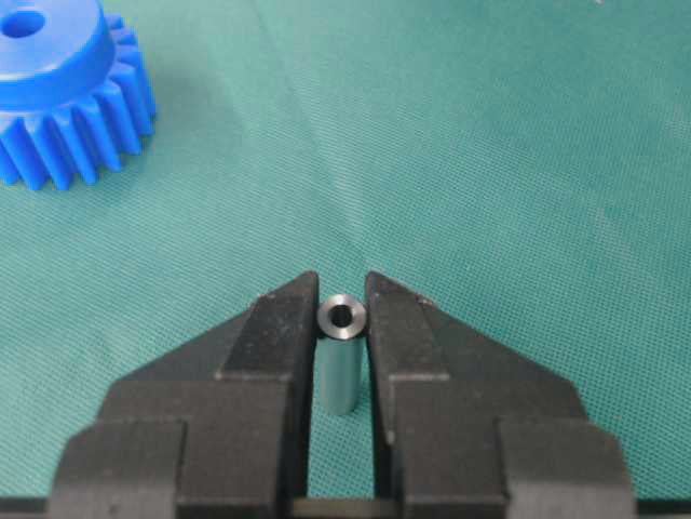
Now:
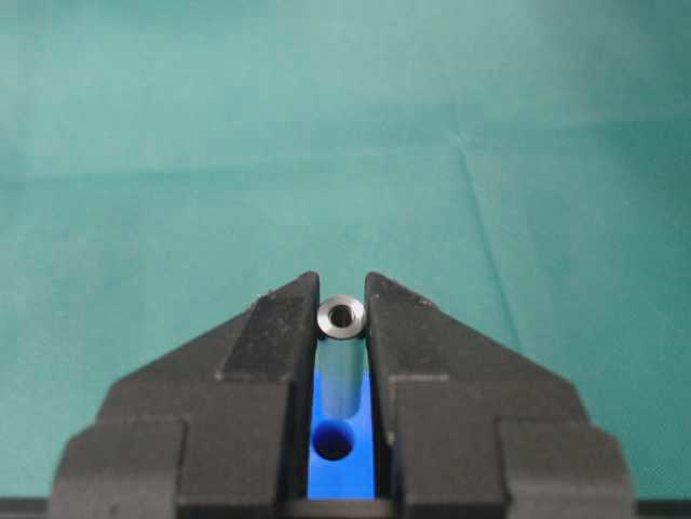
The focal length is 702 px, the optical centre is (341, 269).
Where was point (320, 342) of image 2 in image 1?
moved
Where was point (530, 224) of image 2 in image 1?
out of view
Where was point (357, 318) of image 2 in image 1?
moved
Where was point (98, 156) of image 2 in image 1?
out of view
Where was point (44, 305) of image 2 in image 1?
out of view
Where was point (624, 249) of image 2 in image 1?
out of view
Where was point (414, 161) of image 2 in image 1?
out of view
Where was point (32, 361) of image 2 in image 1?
out of view
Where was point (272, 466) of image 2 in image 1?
on the gripper
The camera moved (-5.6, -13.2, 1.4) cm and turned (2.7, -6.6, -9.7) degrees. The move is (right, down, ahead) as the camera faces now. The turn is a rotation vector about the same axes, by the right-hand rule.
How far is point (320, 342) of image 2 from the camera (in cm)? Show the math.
Same point in image 1: it moved, so can't triangulate
Depth by eye ≈ 14.3 cm
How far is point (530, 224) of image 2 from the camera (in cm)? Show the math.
Same point in image 1: out of view, so can't triangulate
Depth by eye ≈ 32.1 cm
